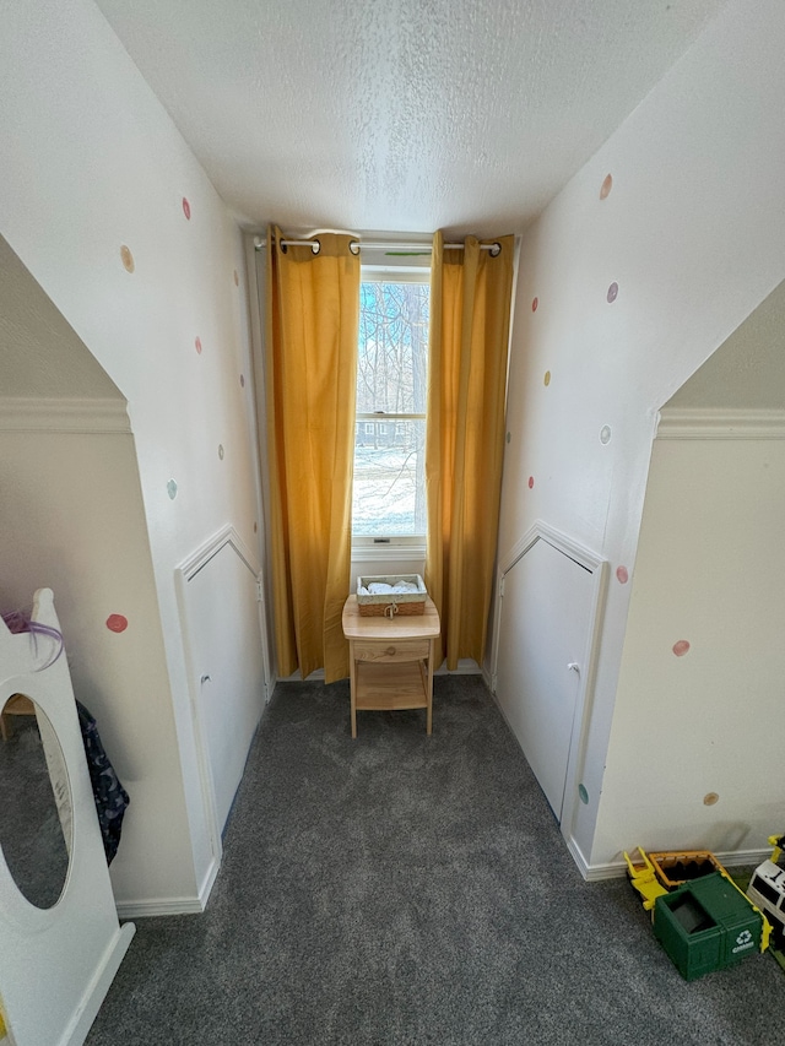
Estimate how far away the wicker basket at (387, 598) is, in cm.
219.5
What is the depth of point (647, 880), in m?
1.44
